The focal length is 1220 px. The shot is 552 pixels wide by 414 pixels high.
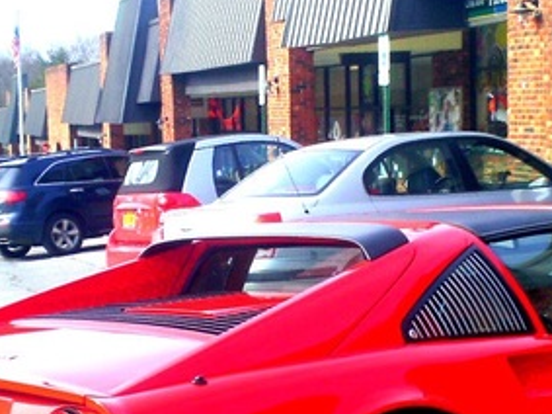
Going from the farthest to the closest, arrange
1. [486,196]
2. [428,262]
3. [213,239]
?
[486,196] > [213,239] > [428,262]

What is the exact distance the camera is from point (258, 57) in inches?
1092

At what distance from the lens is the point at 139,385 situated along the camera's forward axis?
354 centimetres

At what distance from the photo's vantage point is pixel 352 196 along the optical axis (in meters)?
9.89

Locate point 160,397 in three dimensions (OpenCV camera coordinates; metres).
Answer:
(-0.32, 0.54, 3.49)

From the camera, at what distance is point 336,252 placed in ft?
16.3

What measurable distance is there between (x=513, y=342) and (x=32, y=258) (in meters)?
17.2

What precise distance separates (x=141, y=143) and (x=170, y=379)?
3868 centimetres

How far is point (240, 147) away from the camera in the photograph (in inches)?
593

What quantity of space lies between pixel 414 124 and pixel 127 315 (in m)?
19.4

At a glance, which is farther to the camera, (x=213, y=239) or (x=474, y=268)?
(x=213, y=239)

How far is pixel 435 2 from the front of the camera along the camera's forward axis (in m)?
19.1

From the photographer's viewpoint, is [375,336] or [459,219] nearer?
[375,336]

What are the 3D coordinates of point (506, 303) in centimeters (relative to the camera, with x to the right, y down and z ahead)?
(81, 34, 429)

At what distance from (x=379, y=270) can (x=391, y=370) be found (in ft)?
1.37

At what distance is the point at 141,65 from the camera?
1545 inches

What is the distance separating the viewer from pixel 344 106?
89.0ft

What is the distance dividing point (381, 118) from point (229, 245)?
67.5ft

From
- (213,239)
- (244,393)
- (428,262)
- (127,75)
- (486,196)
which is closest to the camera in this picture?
(244,393)

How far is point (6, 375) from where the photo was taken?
3.82 m

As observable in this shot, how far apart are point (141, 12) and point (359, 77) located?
1359cm

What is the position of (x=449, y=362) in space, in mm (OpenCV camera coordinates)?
(565, 506, 3956)

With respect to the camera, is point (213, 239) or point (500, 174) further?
point (500, 174)
